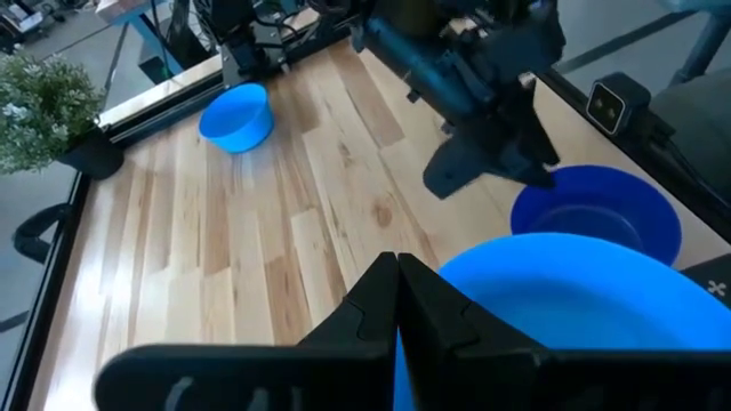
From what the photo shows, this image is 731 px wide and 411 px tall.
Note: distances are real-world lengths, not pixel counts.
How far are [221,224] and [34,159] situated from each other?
32.7 centimetres

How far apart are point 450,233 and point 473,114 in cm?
13.7

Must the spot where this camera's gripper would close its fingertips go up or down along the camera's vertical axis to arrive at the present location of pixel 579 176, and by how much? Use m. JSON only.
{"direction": "up", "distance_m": 0.048}

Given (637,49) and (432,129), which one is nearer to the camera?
(432,129)

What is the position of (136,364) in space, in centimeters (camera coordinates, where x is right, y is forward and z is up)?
(-2.2, 3.4, -1.5)

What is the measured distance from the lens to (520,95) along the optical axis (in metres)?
0.314

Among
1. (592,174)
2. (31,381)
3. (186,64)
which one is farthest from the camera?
(186,64)

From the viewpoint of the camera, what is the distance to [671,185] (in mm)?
337

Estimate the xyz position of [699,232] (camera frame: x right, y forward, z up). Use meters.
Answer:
(0.279, 0.308, -0.020)

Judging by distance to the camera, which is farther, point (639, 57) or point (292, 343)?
point (639, 57)

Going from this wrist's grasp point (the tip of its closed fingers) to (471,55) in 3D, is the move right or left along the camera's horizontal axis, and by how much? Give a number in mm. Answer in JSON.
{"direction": "right", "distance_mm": 67}

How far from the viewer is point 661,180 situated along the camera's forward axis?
0.342 m

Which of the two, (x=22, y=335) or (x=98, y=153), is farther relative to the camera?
(x=98, y=153)

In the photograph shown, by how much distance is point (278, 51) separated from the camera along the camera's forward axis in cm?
67.0

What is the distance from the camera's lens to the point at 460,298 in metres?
0.076

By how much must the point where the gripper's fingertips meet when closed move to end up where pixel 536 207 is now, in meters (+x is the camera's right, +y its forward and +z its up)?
(0.149, 0.240, 0.020)

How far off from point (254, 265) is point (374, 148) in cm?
21.2

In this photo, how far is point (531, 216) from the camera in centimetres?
34.9

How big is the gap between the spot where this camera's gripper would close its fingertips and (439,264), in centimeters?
27.0

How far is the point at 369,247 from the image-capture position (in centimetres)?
40.8

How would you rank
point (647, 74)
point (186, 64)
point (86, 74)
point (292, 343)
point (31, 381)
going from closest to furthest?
1. point (292, 343)
2. point (31, 381)
3. point (86, 74)
4. point (647, 74)
5. point (186, 64)

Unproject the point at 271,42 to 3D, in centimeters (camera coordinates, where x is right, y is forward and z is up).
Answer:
(-17.5, 66.8, 30.1)

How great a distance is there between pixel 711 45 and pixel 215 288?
982 millimetres

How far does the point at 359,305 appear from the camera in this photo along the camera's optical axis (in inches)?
2.81

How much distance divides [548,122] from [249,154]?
1.376 feet

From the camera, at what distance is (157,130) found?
70.6 cm

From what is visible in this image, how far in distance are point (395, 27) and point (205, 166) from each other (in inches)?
17.16
